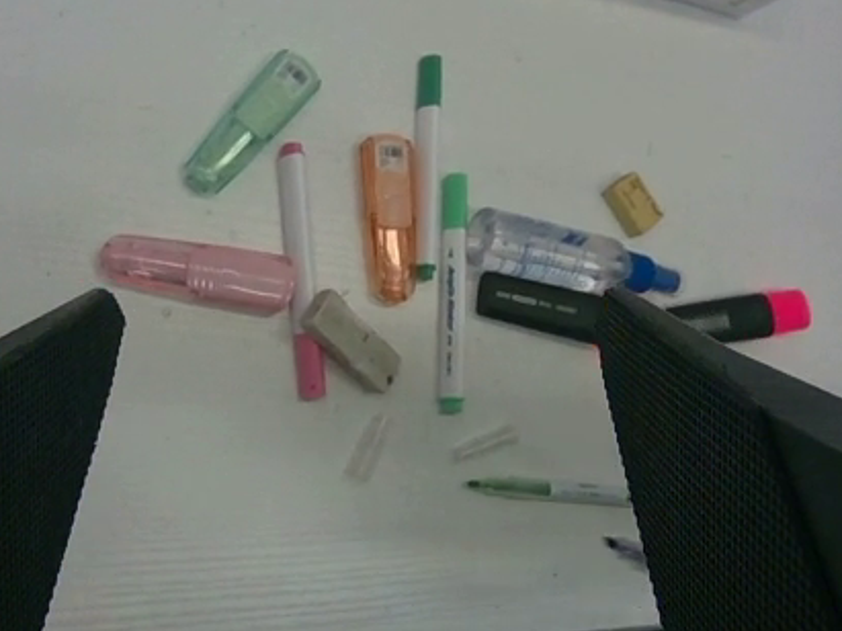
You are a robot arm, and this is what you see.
The green case near [250, 121] within 400 millimeters of the fingers' ends? Yes
Project the fingertip-to-pink case near [197, 271] vector onto the approach axis: how long is it in millimeters? Leave out the unit. 138
if the hand moves 100 millimeters straight ahead, does it still fall short of the orange case near [384, 216] Yes
In a straight line, how far is the grey eraser from the fingertips in millimeters? Leave out the unit. 222
The pink case near [197, 271] sits on which side of the fingers, left or right? left
